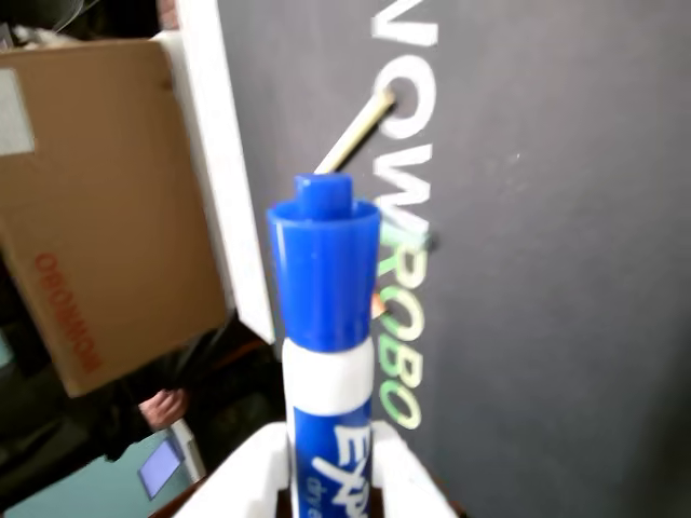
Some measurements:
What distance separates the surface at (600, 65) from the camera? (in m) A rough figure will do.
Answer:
0.13 m
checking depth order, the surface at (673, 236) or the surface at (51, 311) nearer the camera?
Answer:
the surface at (673, 236)
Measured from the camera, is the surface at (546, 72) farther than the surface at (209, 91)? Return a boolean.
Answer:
false
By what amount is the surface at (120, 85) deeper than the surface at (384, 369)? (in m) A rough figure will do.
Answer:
0.13 m
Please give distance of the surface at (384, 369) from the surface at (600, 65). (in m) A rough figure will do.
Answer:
0.23 m
